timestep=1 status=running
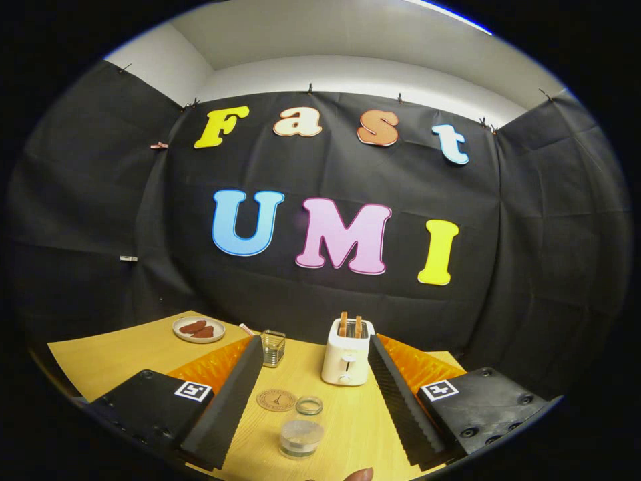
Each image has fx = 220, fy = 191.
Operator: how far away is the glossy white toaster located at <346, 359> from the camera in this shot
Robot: Its depth is about 42.5 centimetres.
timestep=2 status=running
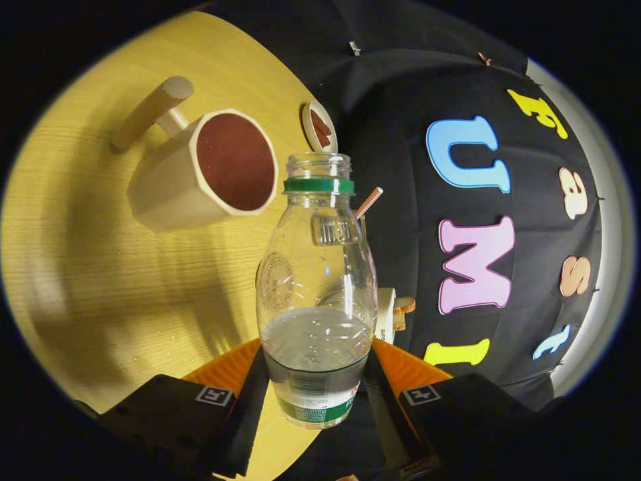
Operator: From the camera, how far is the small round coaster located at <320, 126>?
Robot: Depth: 52.0 centimetres.
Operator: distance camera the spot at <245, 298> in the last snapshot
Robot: That's 24.2 centimetres.
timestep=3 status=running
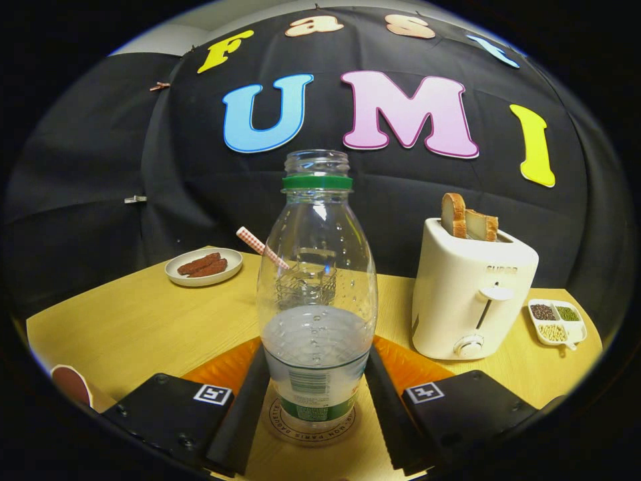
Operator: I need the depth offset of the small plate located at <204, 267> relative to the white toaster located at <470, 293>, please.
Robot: 30.6 centimetres behind.
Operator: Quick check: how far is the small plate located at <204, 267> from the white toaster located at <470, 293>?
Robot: 51.0 centimetres
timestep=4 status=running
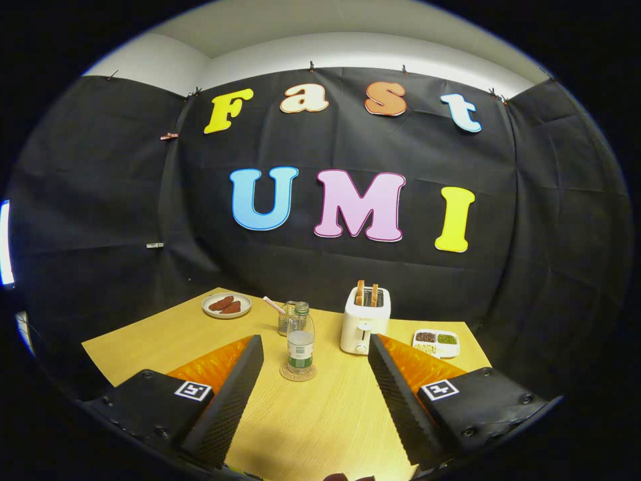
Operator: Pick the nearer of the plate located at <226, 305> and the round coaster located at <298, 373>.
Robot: The round coaster is closer.
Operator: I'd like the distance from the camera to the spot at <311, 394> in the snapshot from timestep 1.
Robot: About 39.1 centimetres from the camera.
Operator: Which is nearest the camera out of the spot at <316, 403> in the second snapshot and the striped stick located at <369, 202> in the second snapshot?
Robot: The spot at <316, 403> in the second snapshot.
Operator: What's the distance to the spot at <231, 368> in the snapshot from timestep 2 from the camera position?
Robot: I'd estimate 8.9 centimetres.
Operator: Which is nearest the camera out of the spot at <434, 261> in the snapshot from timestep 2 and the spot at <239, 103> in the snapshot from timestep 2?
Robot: Going with the spot at <239, 103> in the snapshot from timestep 2.
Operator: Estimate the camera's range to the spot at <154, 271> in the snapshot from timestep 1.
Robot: Its depth is about 84.5 centimetres.
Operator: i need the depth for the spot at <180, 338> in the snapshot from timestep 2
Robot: Approximately 14.9 centimetres.
